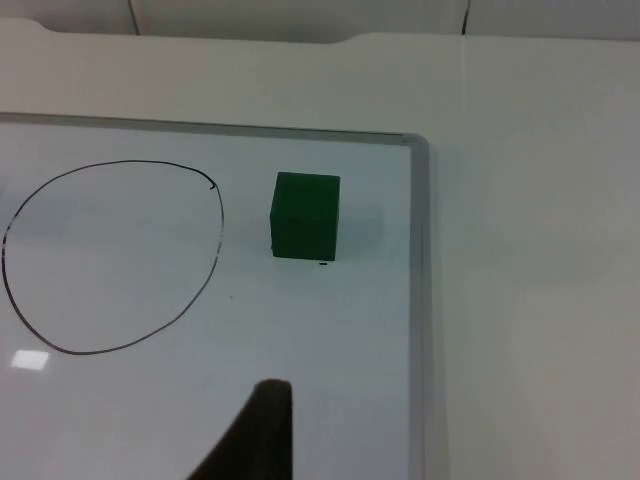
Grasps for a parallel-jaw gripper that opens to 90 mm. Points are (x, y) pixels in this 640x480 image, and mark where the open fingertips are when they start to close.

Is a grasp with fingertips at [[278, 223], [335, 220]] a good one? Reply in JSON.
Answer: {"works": false, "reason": "too_narrow"}

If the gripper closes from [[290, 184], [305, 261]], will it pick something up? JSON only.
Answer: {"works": true}

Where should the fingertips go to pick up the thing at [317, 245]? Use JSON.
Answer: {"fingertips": [[262, 218], [352, 224]]}

